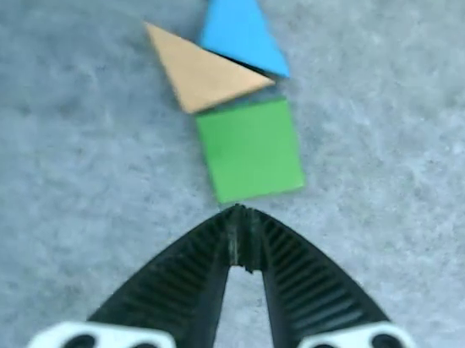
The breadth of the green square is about 3.5 cm.
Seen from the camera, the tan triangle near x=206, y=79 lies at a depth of 13.8 cm.
